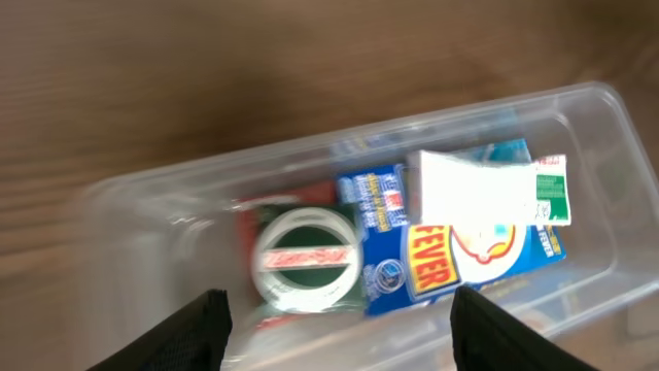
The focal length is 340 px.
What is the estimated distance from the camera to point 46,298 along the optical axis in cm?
21.6

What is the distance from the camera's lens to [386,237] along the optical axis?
23.7cm

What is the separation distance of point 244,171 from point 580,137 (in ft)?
0.777

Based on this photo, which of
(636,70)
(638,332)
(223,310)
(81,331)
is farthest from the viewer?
(636,70)

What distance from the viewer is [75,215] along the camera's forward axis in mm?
229

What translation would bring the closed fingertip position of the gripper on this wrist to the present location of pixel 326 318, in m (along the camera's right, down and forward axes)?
(-0.004, 0.065, 0.153)

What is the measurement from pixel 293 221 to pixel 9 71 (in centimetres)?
23.6

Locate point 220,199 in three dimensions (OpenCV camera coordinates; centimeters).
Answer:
(-8.1, 0.9, 24.2)

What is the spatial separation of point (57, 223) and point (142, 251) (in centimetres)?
5.9

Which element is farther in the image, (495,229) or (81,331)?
(495,229)

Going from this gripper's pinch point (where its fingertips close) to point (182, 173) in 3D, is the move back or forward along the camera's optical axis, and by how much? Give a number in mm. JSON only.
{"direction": "forward", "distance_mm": 64}

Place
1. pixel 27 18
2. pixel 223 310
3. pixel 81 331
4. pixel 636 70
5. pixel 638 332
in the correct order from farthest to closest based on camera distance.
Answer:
pixel 636 70
pixel 638 332
pixel 27 18
pixel 81 331
pixel 223 310

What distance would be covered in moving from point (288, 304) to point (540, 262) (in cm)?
20.3

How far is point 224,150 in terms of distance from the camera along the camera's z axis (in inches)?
10.12

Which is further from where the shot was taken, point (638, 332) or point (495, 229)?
point (638, 332)

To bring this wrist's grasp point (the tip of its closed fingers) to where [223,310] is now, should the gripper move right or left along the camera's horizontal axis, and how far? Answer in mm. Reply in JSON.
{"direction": "left", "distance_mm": 30}

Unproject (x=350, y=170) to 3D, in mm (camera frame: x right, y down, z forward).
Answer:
(13, -12, 244)

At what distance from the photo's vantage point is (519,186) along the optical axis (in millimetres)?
232

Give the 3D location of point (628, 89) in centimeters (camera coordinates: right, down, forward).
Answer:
(32.1, -10.6, 35.9)

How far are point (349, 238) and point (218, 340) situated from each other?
0.115 meters

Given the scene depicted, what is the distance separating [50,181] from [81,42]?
0.355ft

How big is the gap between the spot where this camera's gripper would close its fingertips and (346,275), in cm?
9.8

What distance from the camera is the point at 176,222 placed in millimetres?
241

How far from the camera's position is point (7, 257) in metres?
0.216

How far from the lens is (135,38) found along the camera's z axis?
0.260 metres

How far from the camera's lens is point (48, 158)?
232 mm

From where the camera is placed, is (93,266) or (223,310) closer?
(223,310)
